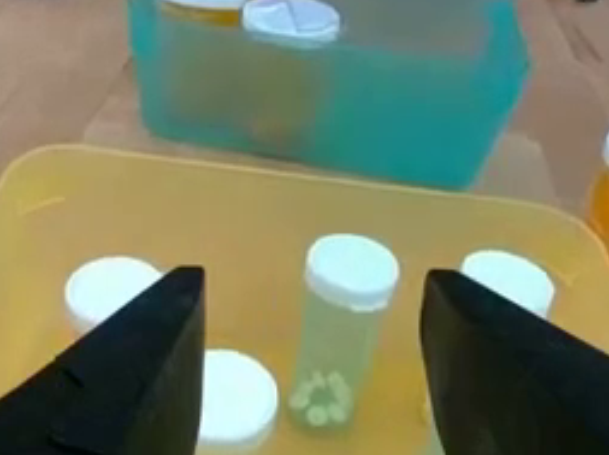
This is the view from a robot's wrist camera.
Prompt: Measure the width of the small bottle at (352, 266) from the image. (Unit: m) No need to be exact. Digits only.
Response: 0.02

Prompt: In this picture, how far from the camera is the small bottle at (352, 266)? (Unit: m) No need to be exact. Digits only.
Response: 0.23

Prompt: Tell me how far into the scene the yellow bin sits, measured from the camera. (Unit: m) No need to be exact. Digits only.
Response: 0.26

